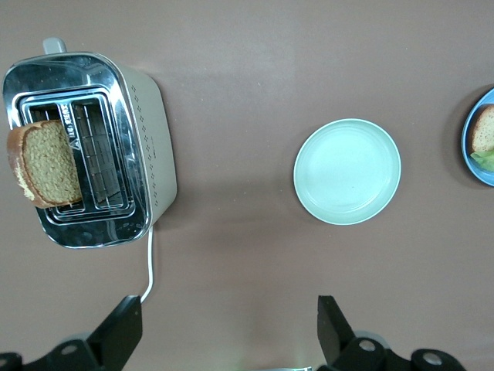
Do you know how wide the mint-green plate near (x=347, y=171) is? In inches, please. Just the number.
7.8

